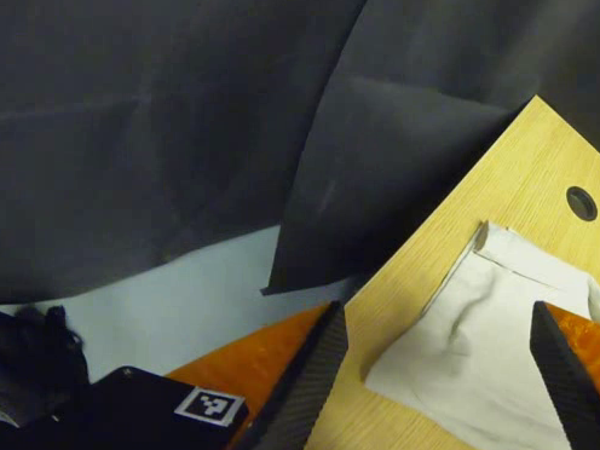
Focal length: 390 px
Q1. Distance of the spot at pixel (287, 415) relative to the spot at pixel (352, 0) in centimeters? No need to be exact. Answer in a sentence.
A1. The segment joining the spot at pixel (352, 0) and the spot at pixel (287, 415) has a length of 44 centimeters.

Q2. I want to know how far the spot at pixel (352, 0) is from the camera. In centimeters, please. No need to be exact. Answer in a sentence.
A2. Relative to the camera, the spot at pixel (352, 0) sits at a depth of 37 centimeters.

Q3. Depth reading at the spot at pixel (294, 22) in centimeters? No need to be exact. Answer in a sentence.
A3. The spot at pixel (294, 22) lies at roughly 38 centimeters from the camera.

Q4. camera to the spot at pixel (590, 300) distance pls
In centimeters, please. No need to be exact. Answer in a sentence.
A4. The distance from the camera to the spot at pixel (590, 300) comes out to 33 centimeters.

